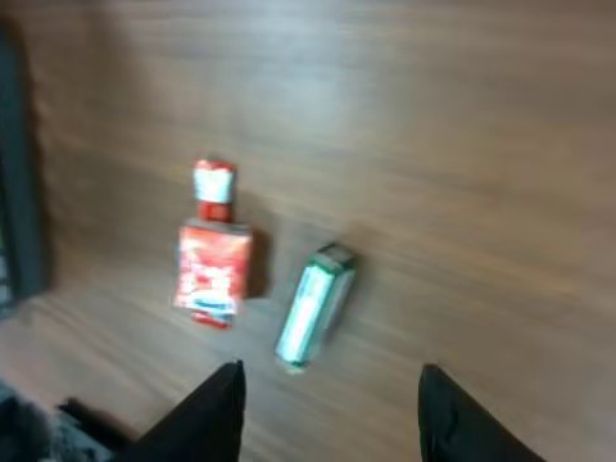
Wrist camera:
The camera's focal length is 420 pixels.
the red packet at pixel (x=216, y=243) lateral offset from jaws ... 4 in left.
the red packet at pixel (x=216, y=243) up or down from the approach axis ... Down.
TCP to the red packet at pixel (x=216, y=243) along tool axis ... 8 in.
